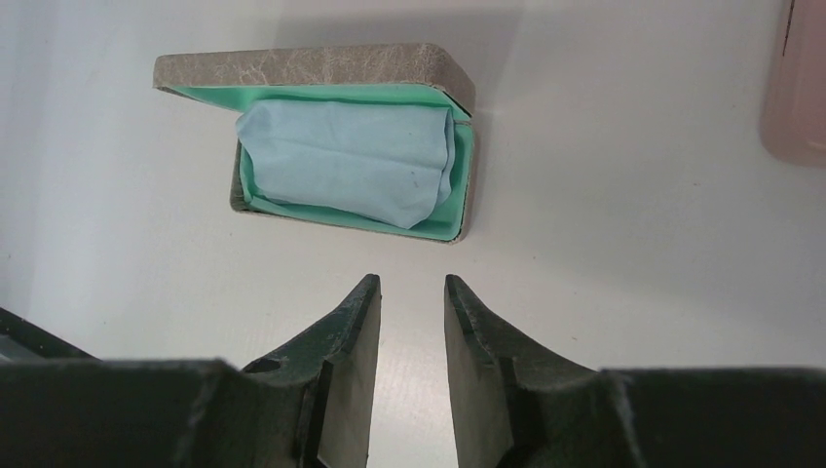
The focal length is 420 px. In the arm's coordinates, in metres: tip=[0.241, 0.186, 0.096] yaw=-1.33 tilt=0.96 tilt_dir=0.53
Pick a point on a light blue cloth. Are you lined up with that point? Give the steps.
Light blue cloth: pixel (356, 158)
Going straight down, the gripper lands at: (472, 266)
Gap right in the image ≈ -0.071 m
Gap up in the image ≈ 0.065 m
Image right, in the arm's axes = (cos(yaw), sin(yaw)) = (cos(-1.33), sin(-1.33)) = (0.238, -0.971)
Image up, in the arm's axes = (-sin(yaw), cos(yaw)) = (0.971, 0.238)
Move = gap right × image right + gap up × image up = -0.071 × (0.238, -0.971) + 0.065 × (0.971, 0.238) = (0.046, 0.084) m
New position = tip + move = (0.241, 0.186) + (0.046, 0.084) = (0.287, 0.270) m
Distance to move = √(0.046² + 0.084²) = 0.096 m
Lined up (within 0.02 m)? 0.096 ≥ 0.02, so no
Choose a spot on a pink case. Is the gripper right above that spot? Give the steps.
Pink case: pixel (793, 126)
Going straight down, the gripper lands at: (472, 266)
Gap right in the image ≈ 0.137 m
Gap up in the image ≈ 0.060 m
Image right, in the arm's axes = (cos(yaw), sin(yaw)) = (cos(-1.33), sin(-1.33)) = (0.238, -0.971)
Image up, in the arm's axes = (-sin(yaw), cos(yaw)) = (0.971, 0.238)
Move = gap right × image right + gap up × image up = 0.137 × (0.238, -0.971) + 0.060 × (0.971, 0.238) = (0.091, -0.119) m
New position = tip + move = (0.241, 0.186) + (0.091, -0.119) = (0.332, 0.067) m
Distance to move = √(0.091² + (-0.119)²) = 0.150 m
Lined up (within 0.02 m)? 0.150 ≥ 0.02, so no
